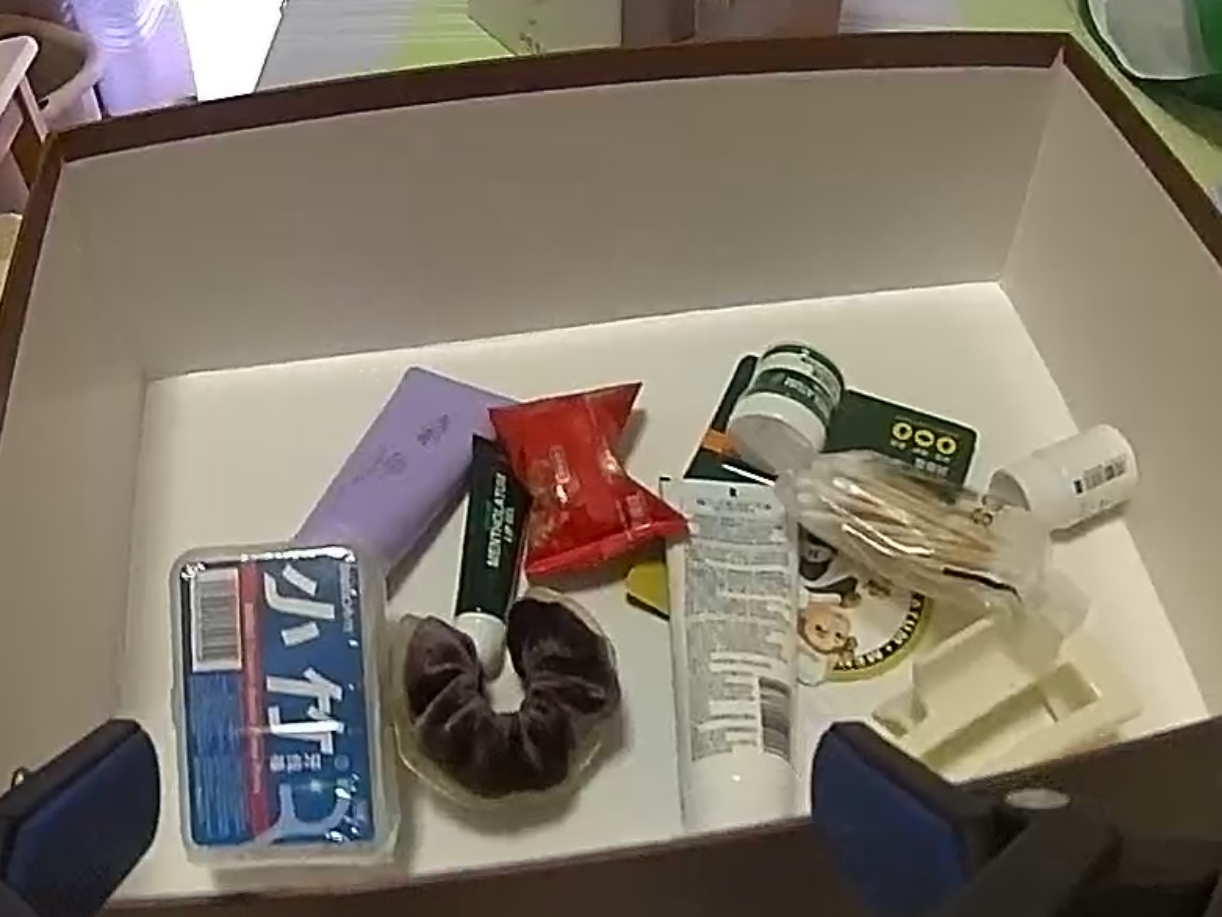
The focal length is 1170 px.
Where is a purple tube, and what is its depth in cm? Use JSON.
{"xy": [412, 460], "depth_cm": 37.1}
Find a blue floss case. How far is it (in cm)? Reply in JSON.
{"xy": [279, 703], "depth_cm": 29.0}
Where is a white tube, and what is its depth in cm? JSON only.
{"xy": [733, 664], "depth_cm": 31.3}
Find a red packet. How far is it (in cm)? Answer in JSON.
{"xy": [584, 484], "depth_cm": 35.2}
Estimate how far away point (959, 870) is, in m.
0.10
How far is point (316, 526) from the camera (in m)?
0.35
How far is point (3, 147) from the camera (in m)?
1.25
